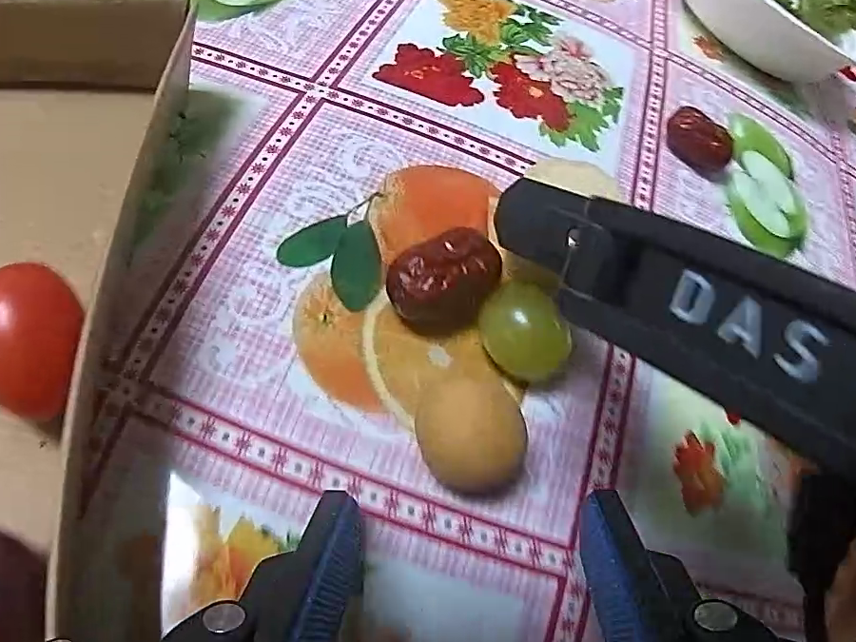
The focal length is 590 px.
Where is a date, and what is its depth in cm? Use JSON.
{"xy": [440, 279], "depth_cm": 14.5}
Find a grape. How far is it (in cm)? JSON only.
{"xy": [523, 331], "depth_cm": 14.8}
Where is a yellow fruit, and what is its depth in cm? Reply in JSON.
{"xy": [471, 431], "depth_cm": 12.9}
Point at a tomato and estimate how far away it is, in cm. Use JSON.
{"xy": [22, 340], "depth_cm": 9.4}
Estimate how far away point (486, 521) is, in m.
0.140
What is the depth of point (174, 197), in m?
0.153
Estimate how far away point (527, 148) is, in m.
0.200
